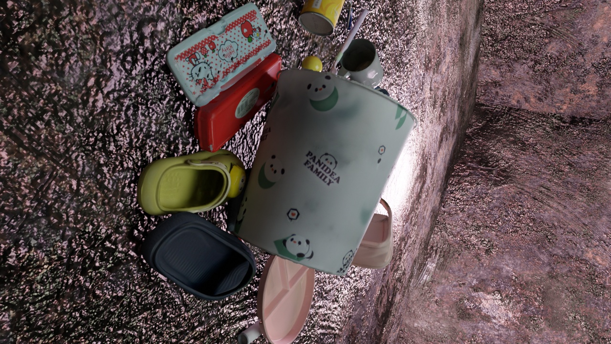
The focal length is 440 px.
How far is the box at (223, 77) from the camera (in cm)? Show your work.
Edge pixels: (198, 31), (245, 124)
Actual size across the view ≈ 15.0 cm
Apparent size = √((245 − 198)² + (124 − 31)²) = 104 px
Depth = focal length × actual size ÷ apparent size = 440 × 15.0 ÷ 104 = 63.5 cm
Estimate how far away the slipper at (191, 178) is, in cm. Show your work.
Edge pixels: (137, 193), (245, 173)
Actual size across the view ≈ 15.1 cm
Apparent size = √((245 − 137)² + (193 − 173)²) = 110 px
Depth = focal length × actual size ÷ apparent size = 440 × 15.1 ÷ 110 = 60.4 cm
